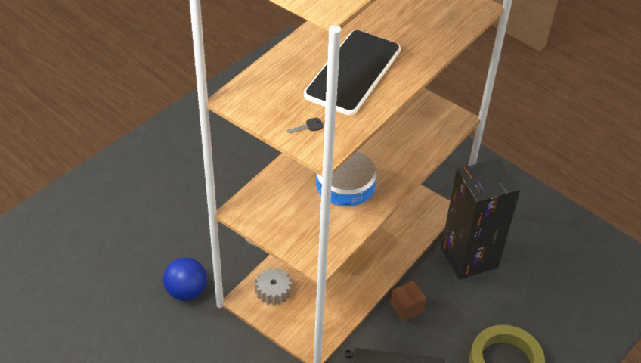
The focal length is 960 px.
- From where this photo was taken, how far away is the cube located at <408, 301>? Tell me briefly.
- Roughly 1.45 metres.
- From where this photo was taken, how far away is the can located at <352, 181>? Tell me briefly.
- Roughly 1.32 metres.
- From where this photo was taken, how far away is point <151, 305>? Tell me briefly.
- Roughly 1.48 metres.
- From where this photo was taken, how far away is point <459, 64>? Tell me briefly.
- Roughly 3.28 metres.
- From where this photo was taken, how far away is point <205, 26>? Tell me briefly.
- Roughly 3.37 metres.
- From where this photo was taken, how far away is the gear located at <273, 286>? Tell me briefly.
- Roughly 1.47 metres.
